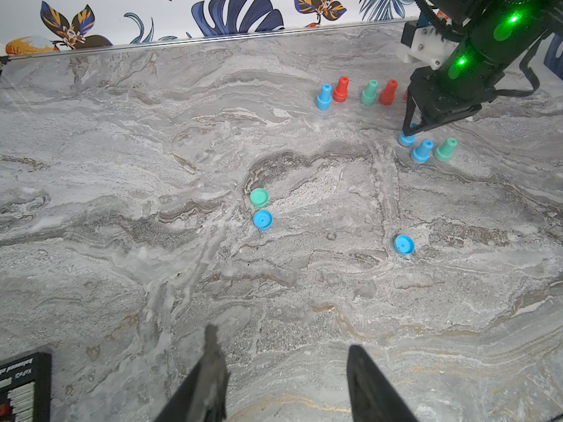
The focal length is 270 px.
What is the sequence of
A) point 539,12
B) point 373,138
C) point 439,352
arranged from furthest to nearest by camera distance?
1. point 373,138
2. point 439,352
3. point 539,12

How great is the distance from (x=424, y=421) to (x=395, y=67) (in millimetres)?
576

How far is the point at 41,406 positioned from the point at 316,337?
0.27m

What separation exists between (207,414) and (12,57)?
2.430 ft

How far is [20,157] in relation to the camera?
16.09 inches

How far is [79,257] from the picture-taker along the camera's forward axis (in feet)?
1.13

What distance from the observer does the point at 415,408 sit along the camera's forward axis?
0.947 feet

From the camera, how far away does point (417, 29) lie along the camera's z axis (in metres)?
0.35

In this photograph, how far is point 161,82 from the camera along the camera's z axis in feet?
1.66

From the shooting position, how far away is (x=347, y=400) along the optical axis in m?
0.29

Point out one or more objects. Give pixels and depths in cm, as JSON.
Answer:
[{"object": "green cap", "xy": [258, 197], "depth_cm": 39.6}, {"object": "blue cap", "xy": [262, 220], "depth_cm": 37.7}, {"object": "green stamp", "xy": [445, 149], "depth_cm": 43.5}, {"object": "grey marbled table", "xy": [112, 145], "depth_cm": 42.9}]

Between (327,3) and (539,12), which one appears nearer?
(539,12)

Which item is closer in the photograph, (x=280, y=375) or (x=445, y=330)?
(x=280, y=375)

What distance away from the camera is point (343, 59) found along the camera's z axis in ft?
1.88

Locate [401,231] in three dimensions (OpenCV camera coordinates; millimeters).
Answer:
(170, 26, 386)

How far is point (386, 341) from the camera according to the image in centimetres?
31.8

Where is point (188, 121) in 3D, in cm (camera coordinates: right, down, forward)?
(-15.7, -14.2, 46.2)

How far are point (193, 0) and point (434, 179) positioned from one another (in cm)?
56.1
